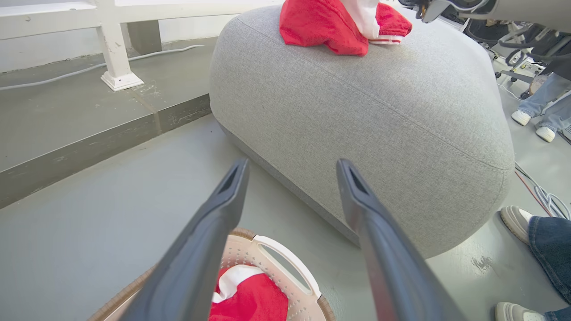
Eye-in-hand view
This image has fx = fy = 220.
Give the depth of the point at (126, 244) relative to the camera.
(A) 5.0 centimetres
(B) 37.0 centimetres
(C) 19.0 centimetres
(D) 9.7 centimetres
(B)
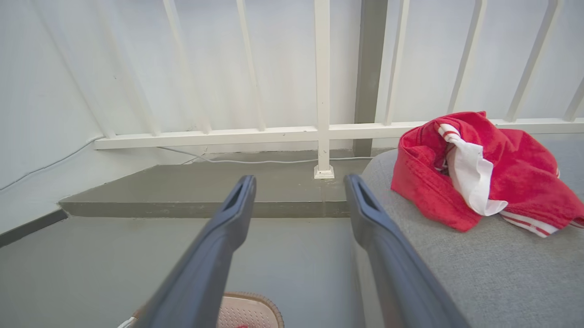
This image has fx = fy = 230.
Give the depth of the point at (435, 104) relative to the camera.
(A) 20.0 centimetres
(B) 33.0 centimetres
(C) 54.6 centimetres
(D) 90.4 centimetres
(D)
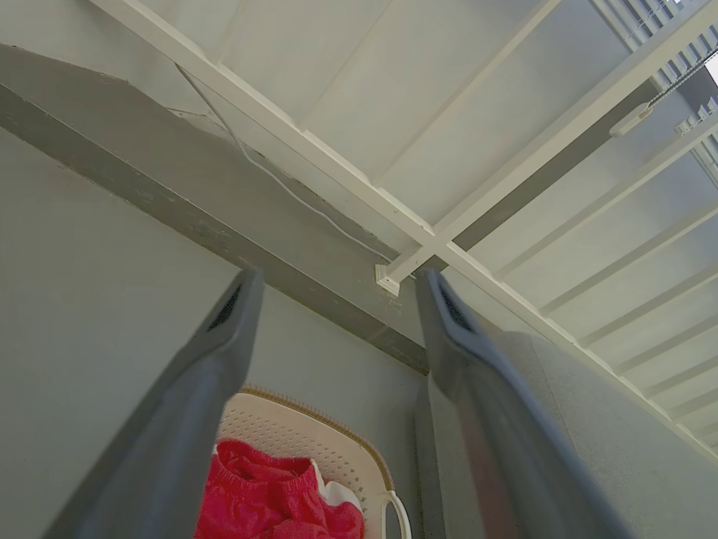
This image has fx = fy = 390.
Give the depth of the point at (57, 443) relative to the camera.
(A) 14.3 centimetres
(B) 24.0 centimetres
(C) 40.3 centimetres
(C)
